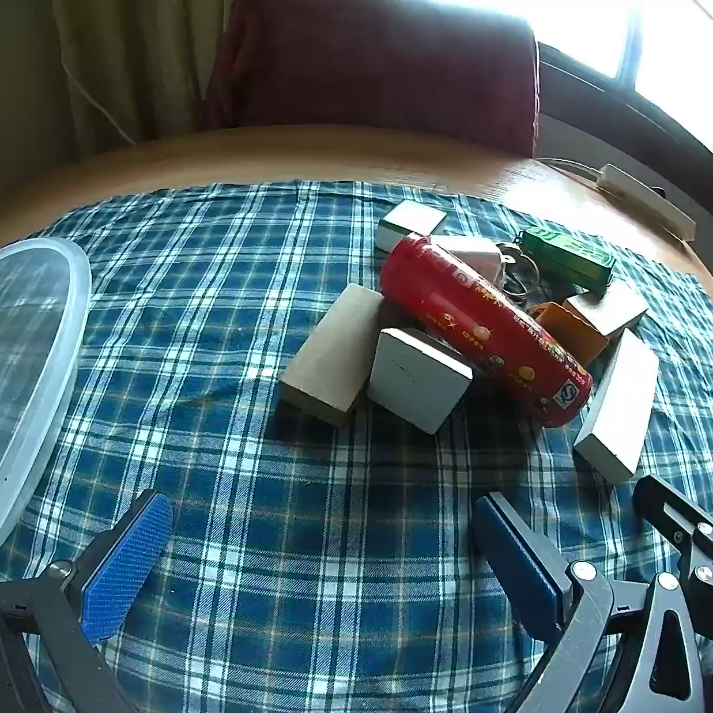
Q: How wide is the white cube from the gripper's point of view, in cm?
A: 3.2cm.
Q: Which one is farther, camera-wise: the red candy tube or the tan wooden block?
A: The tan wooden block.
Q: What's the range from the camera to the white cube, in cm?
A: 11.8cm.
